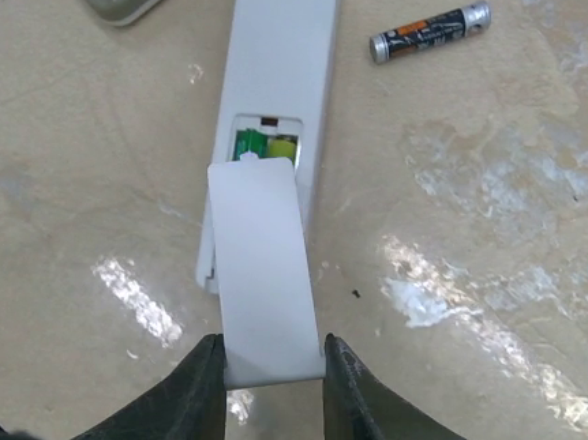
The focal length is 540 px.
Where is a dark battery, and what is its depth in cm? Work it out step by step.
Location: (431, 32)
Endpoints: (372, 51), (490, 13)
Apparent size = √((490 − 372)² + (51 − 13)²) = 124 px
Real size ≈ 4.3 cm
Distance = focal length × real size ÷ apparent size = 540 × 4.3 ÷ 124 = 18.7 cm
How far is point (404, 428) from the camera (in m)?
0.083
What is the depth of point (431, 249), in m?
0.191
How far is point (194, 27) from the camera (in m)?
0.207
